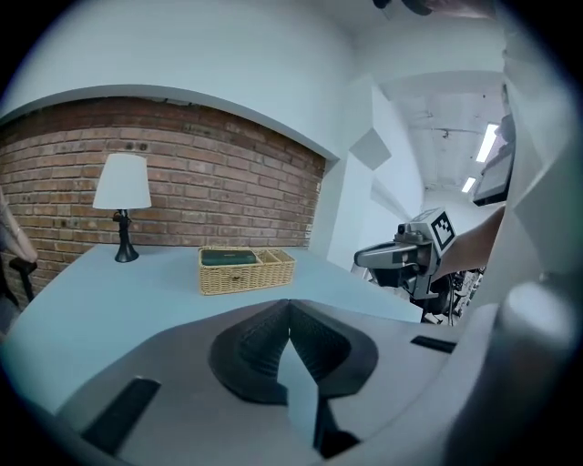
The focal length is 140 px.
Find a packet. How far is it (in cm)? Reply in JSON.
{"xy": [230, 258], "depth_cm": 38.4}
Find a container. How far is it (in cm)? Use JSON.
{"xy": [245, 278], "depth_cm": 37.6}
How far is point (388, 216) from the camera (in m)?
1.617
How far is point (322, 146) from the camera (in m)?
0.729
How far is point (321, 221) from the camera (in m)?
0.968
